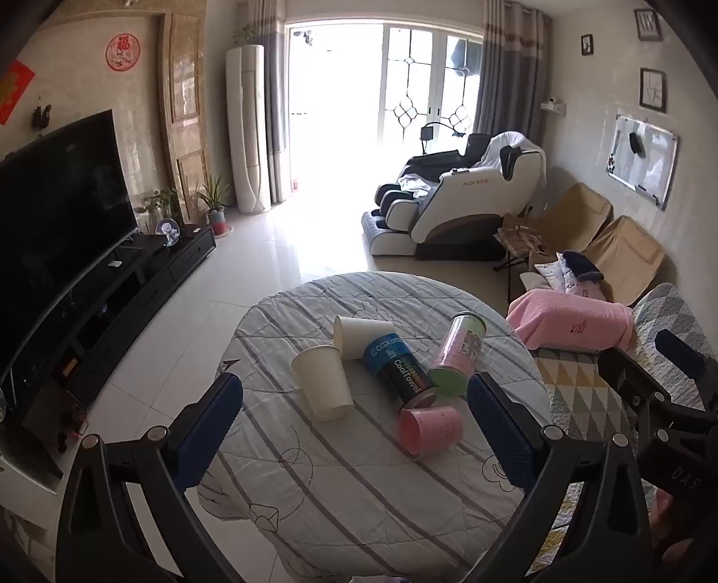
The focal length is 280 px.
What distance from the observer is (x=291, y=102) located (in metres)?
2.46

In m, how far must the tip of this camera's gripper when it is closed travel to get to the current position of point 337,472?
0.25

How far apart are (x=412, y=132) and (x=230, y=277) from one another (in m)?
2.21

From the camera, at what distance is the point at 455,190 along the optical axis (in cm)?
158.0

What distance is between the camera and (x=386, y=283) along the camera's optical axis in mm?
593

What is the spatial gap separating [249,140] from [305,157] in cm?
98.8

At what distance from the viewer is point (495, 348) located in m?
0.46

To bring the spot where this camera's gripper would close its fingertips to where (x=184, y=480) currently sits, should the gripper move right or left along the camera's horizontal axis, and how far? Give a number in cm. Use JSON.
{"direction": "left", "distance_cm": 4.9}

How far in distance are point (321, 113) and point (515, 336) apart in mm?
3164

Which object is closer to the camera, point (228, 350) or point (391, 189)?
point (228, 350)

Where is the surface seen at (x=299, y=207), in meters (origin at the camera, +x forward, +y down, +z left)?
(2.715, -0.905, 0.554)

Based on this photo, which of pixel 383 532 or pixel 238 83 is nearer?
pixel 383 532

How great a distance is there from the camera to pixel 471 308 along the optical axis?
0.54 metres

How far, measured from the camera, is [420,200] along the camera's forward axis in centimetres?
176.2

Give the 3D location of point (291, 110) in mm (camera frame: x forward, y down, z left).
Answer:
(2533, -2068, 680)

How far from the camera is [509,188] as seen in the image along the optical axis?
5.318 ft

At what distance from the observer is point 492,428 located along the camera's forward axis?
0.08 metres

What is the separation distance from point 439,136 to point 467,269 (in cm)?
121.1

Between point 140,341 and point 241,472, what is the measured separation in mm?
1480

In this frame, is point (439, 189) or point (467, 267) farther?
point (467, 267)

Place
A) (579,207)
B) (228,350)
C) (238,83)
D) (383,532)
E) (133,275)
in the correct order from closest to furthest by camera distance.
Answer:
(383,532) < (228,350) < (133,275) < (579,207) < (238,83)

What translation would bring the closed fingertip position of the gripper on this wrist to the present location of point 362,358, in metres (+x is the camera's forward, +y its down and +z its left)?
(0.286, 0.063, -0.015)

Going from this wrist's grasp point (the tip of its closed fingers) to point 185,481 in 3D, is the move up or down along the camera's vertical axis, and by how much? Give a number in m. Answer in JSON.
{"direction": "down", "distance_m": 0.020}

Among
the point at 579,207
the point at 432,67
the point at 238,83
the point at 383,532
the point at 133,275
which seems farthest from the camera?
the point at 432,67

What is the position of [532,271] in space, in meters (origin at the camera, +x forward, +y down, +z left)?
(1.305, -0.135, -1.005)

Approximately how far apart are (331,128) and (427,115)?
111.9 centimetres

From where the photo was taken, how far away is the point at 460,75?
1.93 meters
